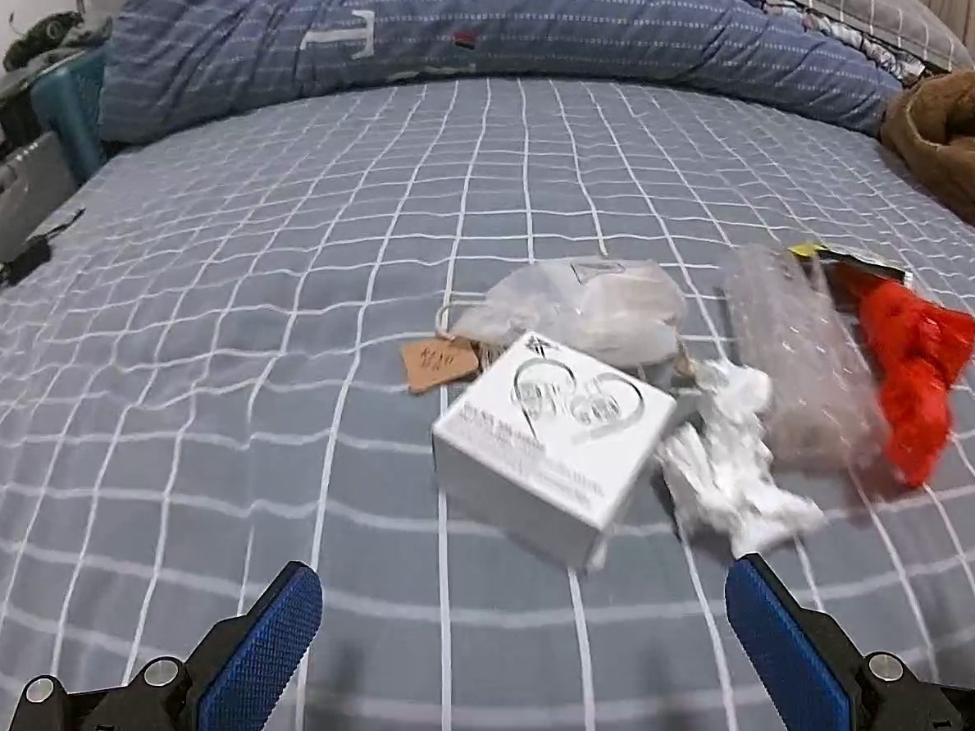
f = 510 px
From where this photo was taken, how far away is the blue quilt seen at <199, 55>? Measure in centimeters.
It's 51.7 centimeters away.

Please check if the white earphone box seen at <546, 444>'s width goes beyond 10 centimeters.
No

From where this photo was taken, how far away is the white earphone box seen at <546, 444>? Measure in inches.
The camera is 6.9 inches from the white earphone box seen at <546, 444>.

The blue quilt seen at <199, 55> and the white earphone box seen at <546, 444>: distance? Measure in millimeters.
Straight line: 875 millimeters.

